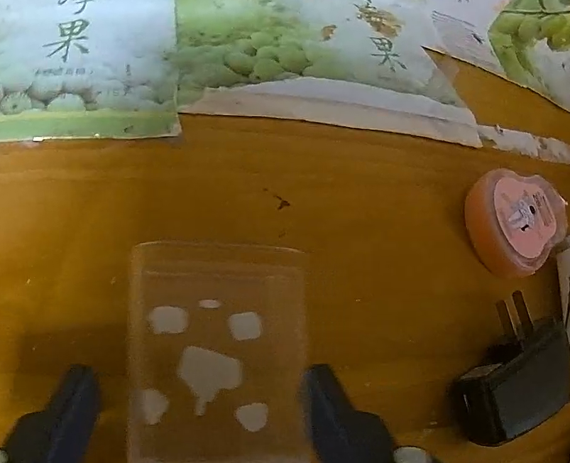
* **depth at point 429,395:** 15 centimeters
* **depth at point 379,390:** 14 centimeters
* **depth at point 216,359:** 12 centimeters
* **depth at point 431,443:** 14 centimeters
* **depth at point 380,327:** 15 centimeters
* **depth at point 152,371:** 12 centimeters
